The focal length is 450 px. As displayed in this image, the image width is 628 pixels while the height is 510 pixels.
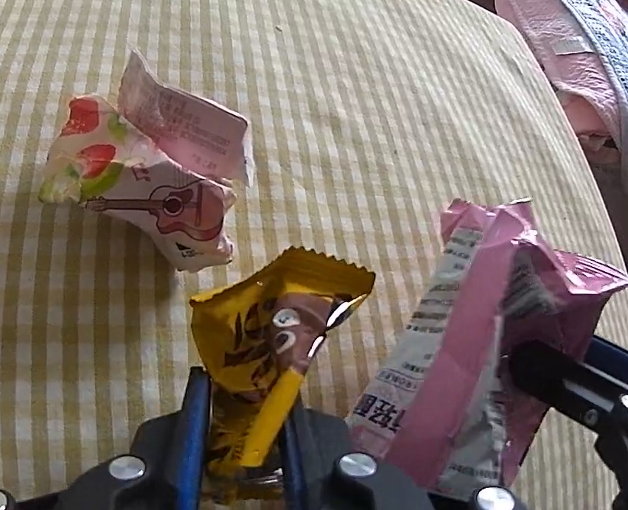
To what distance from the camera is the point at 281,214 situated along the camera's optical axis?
17.7cm

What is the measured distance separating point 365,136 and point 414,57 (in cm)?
9.7

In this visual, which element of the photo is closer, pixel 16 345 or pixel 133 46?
pixel 16 345

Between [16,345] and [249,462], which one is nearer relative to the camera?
[249,462]

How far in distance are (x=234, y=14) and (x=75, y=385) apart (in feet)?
0.643

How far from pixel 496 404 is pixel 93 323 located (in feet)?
0.406

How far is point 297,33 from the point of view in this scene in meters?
0.231

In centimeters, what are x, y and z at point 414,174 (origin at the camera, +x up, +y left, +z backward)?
(4.0, -5.1, -22.1)

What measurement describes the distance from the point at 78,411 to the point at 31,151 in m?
0.096

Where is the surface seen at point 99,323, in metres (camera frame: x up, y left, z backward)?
(-0.022, 0.067, -0.131)

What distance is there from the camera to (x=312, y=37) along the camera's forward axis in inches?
9.24

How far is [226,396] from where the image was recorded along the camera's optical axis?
0.104 meters

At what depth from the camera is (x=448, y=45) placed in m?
0.298

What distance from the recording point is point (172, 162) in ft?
0.398

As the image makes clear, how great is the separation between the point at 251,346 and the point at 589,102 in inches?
16.80

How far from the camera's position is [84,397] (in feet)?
0.393

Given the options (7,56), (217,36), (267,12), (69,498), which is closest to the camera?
(69,498)

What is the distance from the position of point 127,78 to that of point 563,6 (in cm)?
63.4

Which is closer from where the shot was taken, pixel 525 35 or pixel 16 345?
pixel 16 345

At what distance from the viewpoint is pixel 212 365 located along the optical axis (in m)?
0.107

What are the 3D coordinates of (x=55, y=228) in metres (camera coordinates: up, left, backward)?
(0.009, 0.087, -0.135)

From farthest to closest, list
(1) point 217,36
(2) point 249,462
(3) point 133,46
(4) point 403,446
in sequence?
(1) point 217,36, (3) point 133,46, (4) point 403,446, (2) point 249,462

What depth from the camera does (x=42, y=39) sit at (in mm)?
161
